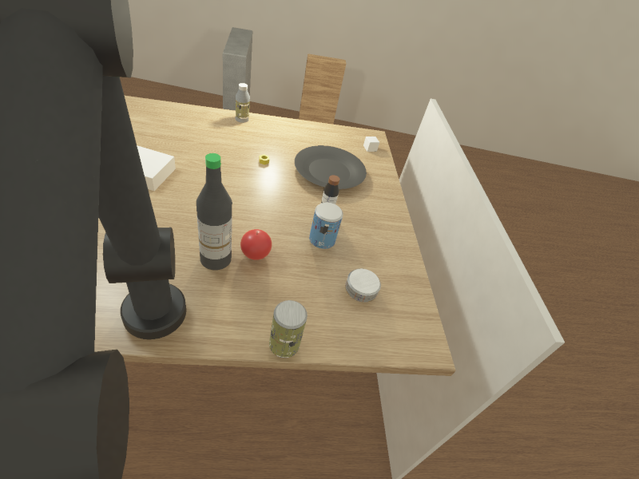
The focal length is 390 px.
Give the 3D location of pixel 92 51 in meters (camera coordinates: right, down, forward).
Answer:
(-0.183, -0.152, 0.313)

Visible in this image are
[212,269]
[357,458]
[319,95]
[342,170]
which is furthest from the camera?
[319,95]

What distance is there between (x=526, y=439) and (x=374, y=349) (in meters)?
1.349

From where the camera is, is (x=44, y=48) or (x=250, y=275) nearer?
(x=44, y=48)

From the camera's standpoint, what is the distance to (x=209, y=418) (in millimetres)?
1572

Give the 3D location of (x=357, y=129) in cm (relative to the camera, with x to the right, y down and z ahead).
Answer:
(15.2, -44.1, 155.7)

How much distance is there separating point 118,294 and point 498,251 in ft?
2.986

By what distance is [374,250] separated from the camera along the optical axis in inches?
42.90

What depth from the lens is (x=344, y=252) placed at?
1.064 metres

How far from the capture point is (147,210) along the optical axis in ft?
1.851

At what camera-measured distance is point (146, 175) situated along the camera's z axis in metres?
1.078

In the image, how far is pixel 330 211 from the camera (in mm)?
1003

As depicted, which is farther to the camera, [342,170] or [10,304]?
[342,170]

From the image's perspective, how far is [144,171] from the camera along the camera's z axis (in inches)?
42.87

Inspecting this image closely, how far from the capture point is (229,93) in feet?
6.726

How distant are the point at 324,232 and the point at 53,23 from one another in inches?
30.08

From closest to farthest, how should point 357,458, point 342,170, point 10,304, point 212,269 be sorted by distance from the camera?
point 10,304
point 212,269
point 342,170
point 357,458

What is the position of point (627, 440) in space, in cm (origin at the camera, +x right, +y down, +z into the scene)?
(144.0, 93.9, 181.5)

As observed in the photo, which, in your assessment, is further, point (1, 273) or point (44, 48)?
point (44, 48)

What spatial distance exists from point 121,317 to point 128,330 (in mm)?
31

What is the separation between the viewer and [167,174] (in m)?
1.150

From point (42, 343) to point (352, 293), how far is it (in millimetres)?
746

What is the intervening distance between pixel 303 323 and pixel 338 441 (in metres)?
1.087
